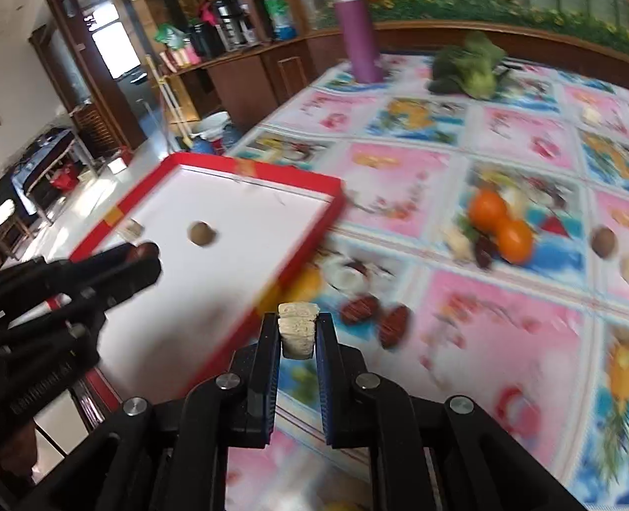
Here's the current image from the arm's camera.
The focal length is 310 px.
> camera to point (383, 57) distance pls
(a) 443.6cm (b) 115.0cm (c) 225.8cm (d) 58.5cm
d
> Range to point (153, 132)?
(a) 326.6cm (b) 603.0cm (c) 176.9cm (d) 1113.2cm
a
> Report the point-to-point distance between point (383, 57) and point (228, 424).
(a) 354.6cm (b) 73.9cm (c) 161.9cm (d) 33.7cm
b
